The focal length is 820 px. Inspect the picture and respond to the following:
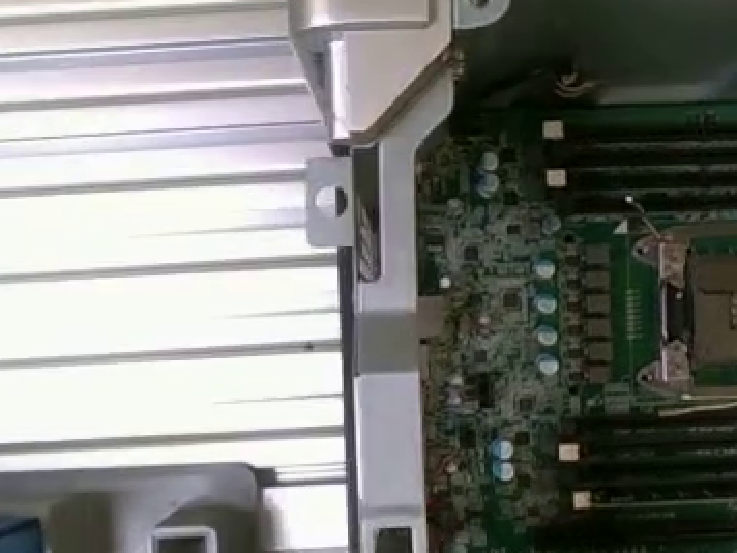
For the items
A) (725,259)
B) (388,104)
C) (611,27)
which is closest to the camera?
(388,104)

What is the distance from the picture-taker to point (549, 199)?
0.358 metres

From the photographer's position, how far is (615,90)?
0.351 meters

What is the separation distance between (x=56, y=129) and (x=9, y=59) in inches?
1.56

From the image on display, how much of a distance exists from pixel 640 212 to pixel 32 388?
0.944 ft

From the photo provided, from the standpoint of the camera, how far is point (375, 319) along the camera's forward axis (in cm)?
22.1

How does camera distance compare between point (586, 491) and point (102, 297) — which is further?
point (102, 297)

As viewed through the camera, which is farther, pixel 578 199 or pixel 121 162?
pixel 121 162

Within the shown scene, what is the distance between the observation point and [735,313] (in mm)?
351

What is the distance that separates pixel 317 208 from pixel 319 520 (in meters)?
0.193

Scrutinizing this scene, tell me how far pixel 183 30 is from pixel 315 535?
240mm

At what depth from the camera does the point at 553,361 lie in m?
0.347

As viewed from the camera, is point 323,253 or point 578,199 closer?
point 578,199

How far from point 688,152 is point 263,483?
0.791 feet

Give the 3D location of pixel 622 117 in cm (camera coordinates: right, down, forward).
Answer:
(11.1, -6.9, 36.0)

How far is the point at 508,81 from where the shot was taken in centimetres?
31.8

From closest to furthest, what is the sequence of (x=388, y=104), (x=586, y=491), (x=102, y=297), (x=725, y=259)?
(x=388, y=104) < (x=586, y=491) < (x=725, y=259) < (x=102, y=297)

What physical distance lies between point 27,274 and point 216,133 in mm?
109

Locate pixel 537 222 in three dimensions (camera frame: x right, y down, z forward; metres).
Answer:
(0.074, -0.023, 0.360)

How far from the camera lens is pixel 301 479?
0.371 metres

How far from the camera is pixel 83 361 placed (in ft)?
1.248

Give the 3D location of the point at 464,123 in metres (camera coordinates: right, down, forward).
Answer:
(0.043, -0.066, 0.365)

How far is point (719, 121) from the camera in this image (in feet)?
1.175
